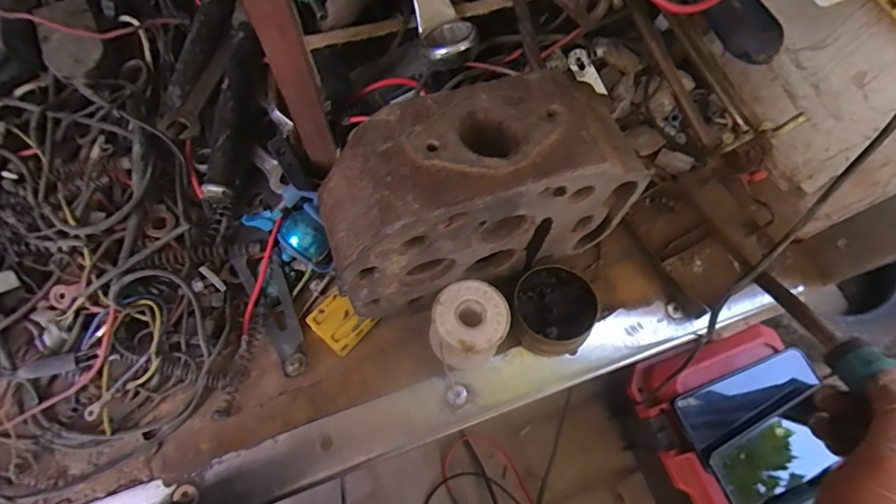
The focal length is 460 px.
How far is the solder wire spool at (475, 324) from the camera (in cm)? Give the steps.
Opposite edges: (467, 279), (467, 370)
Physical span ≈ 6.8 cm
Span in the image = 370 - 279 = 91 px
Depth = focal length × physical span / span in the image = 460 × 6.8 / 91 = 34.4 cm
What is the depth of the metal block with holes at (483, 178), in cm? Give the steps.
Opposite edges: (326, 231), (623, 133)
Physical span ≈ 21.1 cm
Span in the image = √((623 - 326)² + (231 - 133)²) = 313 px
Depth = focal length × physical span / span in the image = 460 × 21.1 / 313 = 31.0 cm
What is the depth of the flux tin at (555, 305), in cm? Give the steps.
Opposite edges: (555, 264), (555, 356)
Physical span ≈ 7.3 cm
Span in the image = 356 - 264 = 92 px
Depth = focal length × physical span / span in the image = 460 × 7.3 / 92 = 36.5 cm
